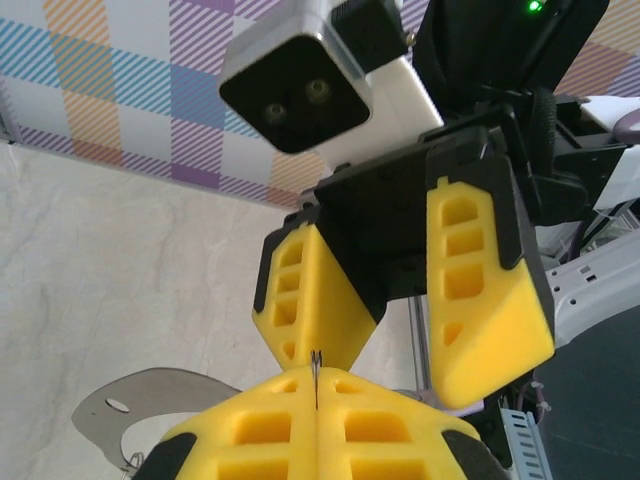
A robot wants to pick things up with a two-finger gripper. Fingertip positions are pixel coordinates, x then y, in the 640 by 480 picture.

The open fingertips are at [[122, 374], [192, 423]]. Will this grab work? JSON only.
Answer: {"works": false, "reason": "slips"}

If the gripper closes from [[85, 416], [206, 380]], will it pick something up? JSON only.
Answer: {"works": false, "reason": "slips"}

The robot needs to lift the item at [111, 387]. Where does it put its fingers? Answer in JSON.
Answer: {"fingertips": [[136, 459], [160, 346]]}

